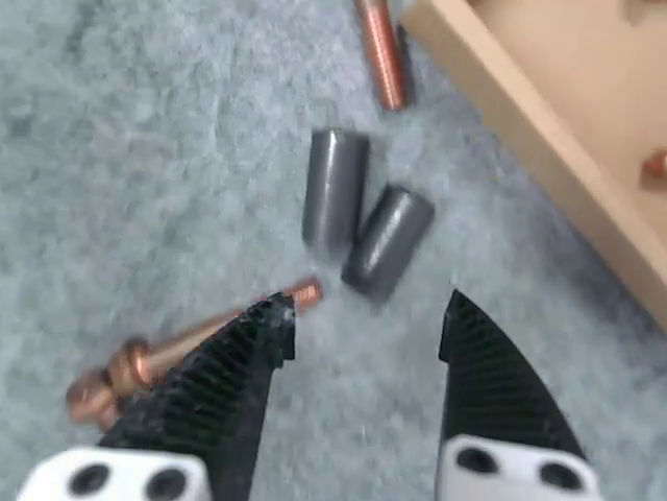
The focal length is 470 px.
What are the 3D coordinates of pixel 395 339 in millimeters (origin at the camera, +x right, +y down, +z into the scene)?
(24, 34, 167)

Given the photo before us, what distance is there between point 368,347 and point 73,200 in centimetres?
11.0

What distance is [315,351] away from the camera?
0.168 metres

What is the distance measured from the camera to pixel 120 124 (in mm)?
147

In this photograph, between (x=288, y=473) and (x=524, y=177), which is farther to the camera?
(x=288, y=473)

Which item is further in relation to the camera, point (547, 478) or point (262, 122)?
point (262, 122)

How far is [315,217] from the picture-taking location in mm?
150

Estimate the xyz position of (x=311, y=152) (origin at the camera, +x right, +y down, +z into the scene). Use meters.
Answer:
(-0.005, -0.028, 0.148)

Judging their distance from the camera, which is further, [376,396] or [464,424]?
[376,396]

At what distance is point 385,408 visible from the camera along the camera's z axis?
0.175 metres

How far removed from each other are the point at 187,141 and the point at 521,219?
0.365ft

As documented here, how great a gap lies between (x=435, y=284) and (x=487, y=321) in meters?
0.052

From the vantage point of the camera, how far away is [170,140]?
14.8cm

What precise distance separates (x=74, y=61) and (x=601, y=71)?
15.8cm

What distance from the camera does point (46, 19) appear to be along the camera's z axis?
0.137 metres

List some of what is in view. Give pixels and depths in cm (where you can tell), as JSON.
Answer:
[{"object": "copper bolt", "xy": [187, 351]}, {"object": "cardboard box", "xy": [542, 116], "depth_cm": 11.0}]

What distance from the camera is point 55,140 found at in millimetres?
148

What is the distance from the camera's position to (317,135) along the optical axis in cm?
14.5
